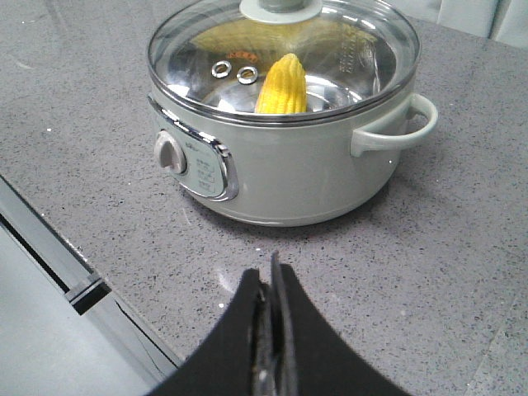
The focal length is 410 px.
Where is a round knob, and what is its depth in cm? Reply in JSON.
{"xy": [169, 154], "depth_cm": 35.0}
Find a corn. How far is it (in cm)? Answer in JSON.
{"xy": [283, 92], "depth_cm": 39.5}
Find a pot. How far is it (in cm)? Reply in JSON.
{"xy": [301, 168], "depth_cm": 31.4}
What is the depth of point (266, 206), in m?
0.344
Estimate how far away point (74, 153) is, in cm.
49.0
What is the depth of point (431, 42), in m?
0.631
